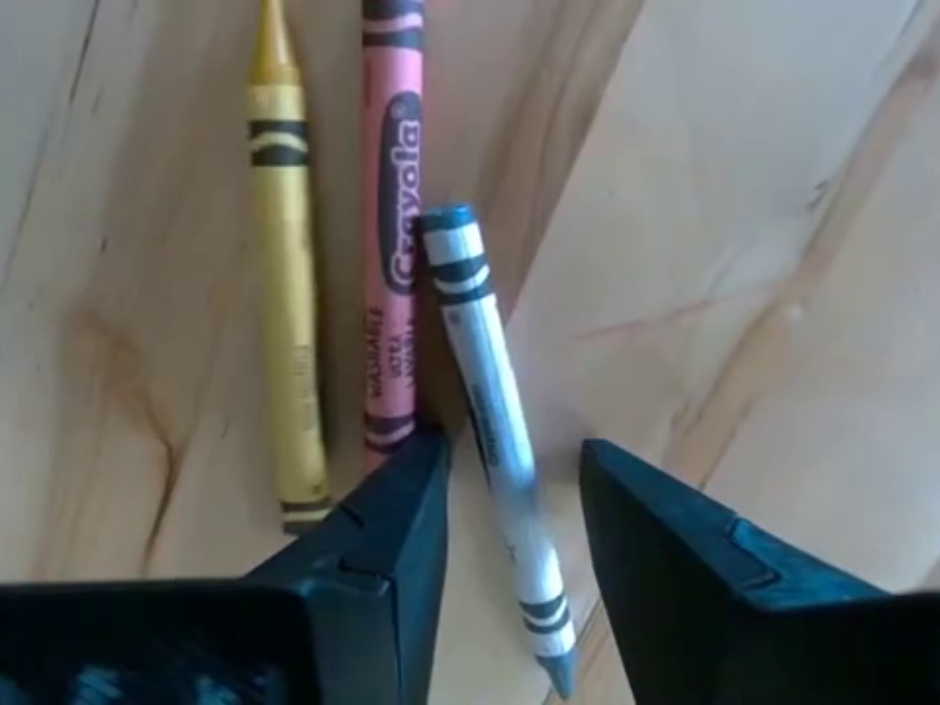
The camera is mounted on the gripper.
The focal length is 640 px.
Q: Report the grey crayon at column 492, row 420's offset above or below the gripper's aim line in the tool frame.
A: 1.4 cm up.
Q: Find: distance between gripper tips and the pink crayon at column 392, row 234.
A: 4.7 cm.
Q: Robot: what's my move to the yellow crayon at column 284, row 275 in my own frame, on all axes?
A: 3.5 cm left, then 3.5 cm up, then 1.2 cm back.
